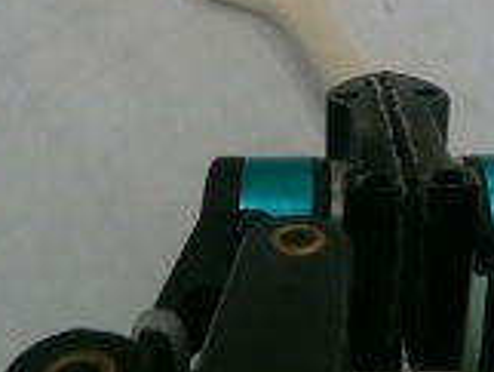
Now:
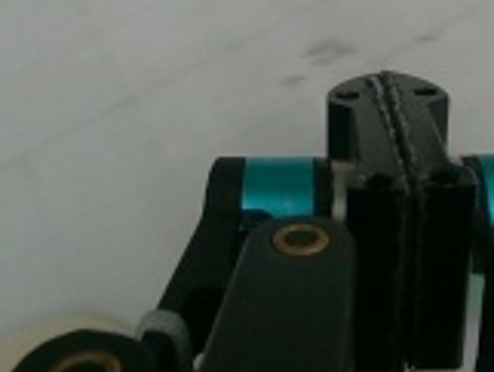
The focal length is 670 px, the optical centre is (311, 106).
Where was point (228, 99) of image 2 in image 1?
out of view
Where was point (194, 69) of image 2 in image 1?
out of view
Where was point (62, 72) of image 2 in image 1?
out of view
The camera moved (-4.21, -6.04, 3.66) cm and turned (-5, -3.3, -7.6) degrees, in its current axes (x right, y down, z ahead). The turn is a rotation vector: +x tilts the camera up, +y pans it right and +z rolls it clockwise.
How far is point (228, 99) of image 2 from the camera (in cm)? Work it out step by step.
In image 1: out of view, so can't triangulate
Depth by eye ≈ 13.4 cm
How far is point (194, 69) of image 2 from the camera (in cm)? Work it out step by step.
In image 1: out of view, so can't triangulate
Depth by eye ≈ 13.9 cm
